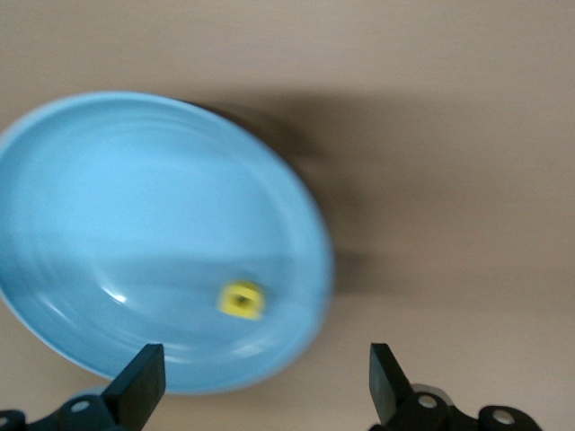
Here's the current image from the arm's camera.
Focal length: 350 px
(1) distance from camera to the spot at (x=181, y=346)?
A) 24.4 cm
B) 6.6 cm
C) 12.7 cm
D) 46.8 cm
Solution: A)
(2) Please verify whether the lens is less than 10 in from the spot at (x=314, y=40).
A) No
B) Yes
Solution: B)
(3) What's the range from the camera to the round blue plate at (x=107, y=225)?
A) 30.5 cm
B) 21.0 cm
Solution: B)
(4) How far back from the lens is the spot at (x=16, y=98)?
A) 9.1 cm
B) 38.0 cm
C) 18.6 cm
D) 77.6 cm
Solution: C)
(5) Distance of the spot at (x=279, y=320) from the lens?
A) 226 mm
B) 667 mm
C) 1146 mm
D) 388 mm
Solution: A)
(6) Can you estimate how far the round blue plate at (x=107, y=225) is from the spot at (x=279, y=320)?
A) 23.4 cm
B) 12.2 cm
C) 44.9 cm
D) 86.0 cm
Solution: B)
